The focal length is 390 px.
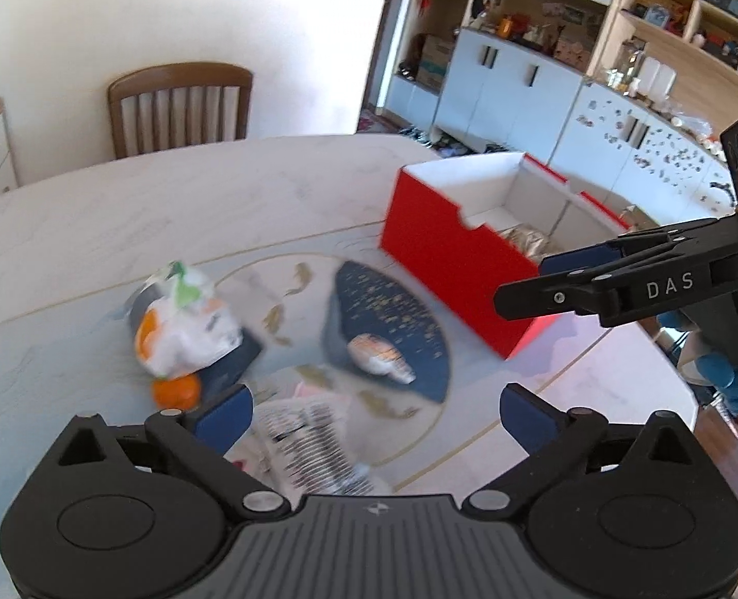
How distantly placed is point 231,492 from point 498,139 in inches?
99.40

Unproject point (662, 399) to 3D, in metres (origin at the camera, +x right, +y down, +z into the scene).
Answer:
(0.363, 0.127, 0.364)

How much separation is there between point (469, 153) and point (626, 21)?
1433mm

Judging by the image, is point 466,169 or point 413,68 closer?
point 466,169

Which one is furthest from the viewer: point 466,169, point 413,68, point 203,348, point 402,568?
point 413,68

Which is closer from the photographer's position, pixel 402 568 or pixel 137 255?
pixel 402 568

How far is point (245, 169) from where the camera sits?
1.745ft

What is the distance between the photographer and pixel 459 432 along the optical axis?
0.301 meters

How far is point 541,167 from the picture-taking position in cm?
52.2

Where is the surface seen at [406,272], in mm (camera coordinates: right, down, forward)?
(42, -30, 433)

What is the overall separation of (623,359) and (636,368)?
2.2 centimetres

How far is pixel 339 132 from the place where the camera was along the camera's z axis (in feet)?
4.593

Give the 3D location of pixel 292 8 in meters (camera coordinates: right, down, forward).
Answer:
(-0.248, -0.920, 0.950)

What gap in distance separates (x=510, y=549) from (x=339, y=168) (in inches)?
23.43

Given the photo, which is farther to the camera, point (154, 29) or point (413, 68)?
point (413, 68)

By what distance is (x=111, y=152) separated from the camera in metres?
0.940

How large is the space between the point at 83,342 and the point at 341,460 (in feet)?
0.827

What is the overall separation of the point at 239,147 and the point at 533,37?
2.353 meters

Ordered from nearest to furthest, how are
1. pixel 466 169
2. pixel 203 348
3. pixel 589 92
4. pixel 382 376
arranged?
pixel 203 348 → pixel 382 376 → pixel 466 169 → pixel 589 92

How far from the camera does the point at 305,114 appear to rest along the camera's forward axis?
1.276 meters

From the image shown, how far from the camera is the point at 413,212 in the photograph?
39.6 cm

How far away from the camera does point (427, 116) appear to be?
2.663m

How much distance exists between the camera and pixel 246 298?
0.359 metres
